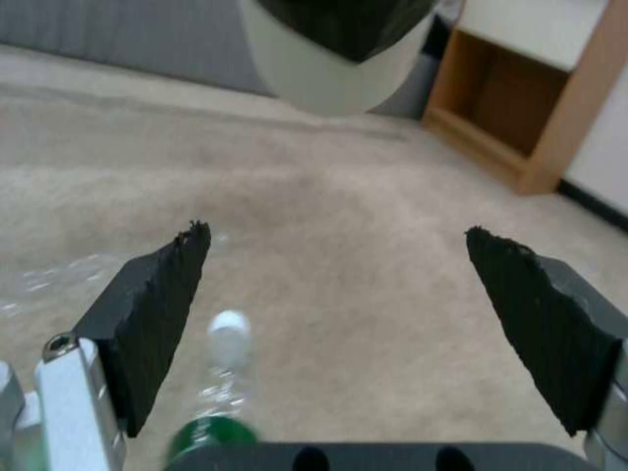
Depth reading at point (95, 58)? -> 648 millimeters.
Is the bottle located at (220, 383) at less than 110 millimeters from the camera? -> No.
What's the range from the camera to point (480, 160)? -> 1023 millimeters.
